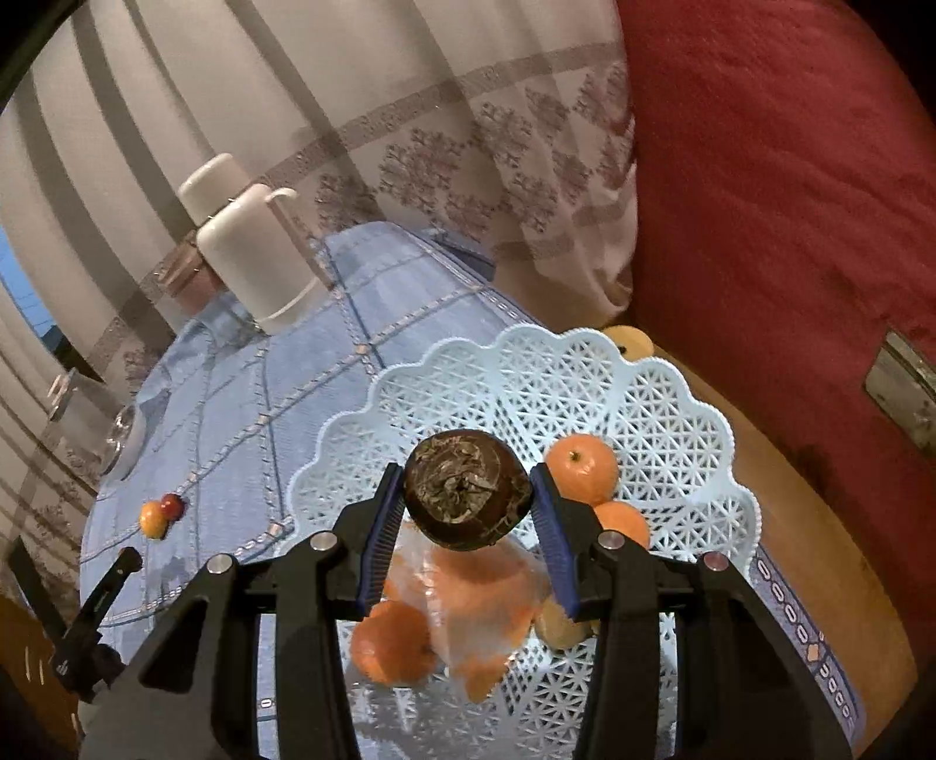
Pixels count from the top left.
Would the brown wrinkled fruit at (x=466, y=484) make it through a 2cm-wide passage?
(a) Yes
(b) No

b

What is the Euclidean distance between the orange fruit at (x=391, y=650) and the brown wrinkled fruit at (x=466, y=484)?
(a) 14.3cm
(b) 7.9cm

b

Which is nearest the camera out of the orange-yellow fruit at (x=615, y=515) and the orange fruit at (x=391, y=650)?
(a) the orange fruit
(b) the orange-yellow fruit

a

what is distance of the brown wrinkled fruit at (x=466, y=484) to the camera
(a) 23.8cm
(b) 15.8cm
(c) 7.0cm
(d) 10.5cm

d

